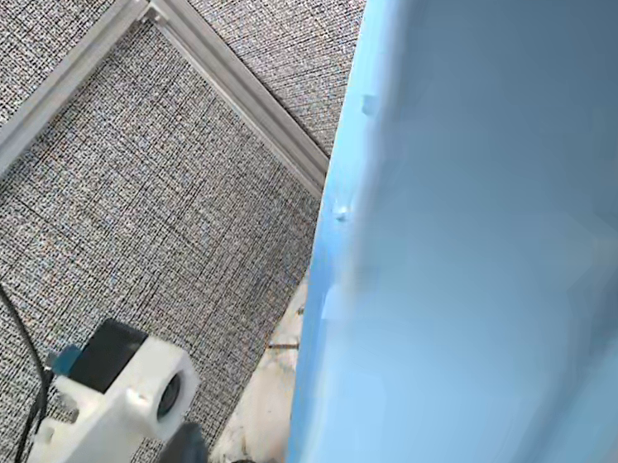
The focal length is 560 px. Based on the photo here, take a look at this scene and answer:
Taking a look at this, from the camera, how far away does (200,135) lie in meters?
0.750

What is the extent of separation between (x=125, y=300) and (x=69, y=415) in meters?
0.467

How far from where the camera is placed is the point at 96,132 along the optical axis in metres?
0.663

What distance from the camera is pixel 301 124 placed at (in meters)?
0.807

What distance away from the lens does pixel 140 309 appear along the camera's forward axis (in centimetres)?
71.5

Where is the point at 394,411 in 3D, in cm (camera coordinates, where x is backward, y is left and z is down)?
(-5.6, -0.8, 1.5)

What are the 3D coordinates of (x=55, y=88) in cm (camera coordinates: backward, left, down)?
(-60.9, 28.6, -15.4)

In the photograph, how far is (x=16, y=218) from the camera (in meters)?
0.617

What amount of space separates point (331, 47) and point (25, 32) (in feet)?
1.146

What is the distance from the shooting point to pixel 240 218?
79.6 centimetres

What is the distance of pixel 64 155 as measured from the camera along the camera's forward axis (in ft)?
2.105

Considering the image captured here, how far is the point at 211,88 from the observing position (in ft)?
2.470

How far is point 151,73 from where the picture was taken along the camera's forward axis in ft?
2.291

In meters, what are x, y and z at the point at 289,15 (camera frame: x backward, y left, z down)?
(-0.611, 0.023, -0.235)

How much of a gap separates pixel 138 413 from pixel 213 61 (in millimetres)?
563
